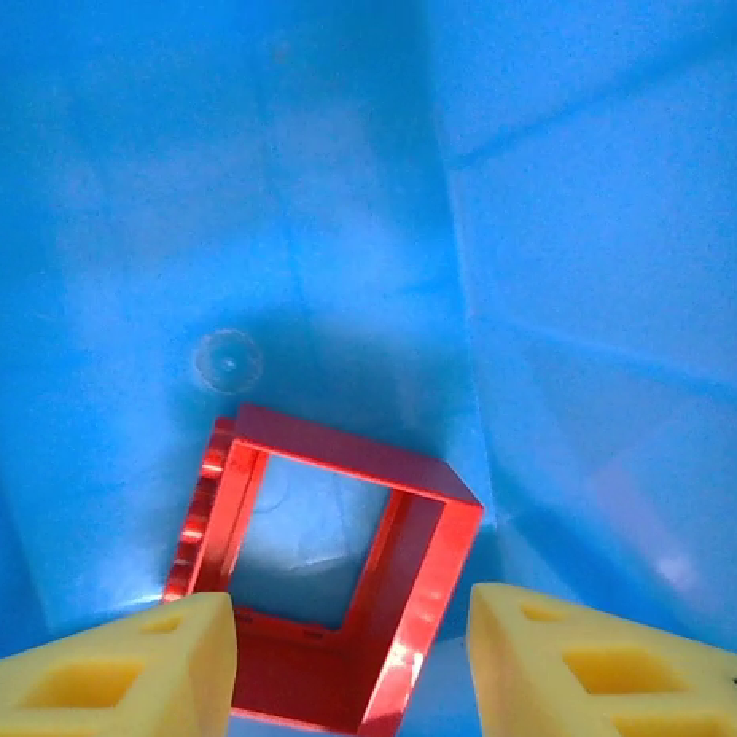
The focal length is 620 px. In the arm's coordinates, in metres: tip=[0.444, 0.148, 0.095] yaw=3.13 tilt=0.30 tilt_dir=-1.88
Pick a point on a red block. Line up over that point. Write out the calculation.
Red block: at (344, 680)
Spot straight below the gripper: (324, 475)
Error right in the image ≈ 0.003 m
Error up in the image ≈ -0.052 m
Image right, in the arm's axes = (cos(yaw), sin(yaw)) = (cos(3.13), sin(3.13)) = (-1.000, 0.012)
Image up, in the arm's axes = (-sin(yaw), cos(yaw)) = (-0.012, -1.000)
Move = error right × image right + error up × image up = 0.003 × (-1.000, 0.012) + (-0.052) × (-0.012, -1.000) = (-0.002, 0.052) m
Goal = tip + move = (0.444, 0.148) + (-0.002, 0.052) = (0.442, 0.200) m
Length of the move = √((-0.002)² + 0.052²) = 0.052 m
Lined up already (within 0.02 m)? 0.052 ≥ 0.02, so no
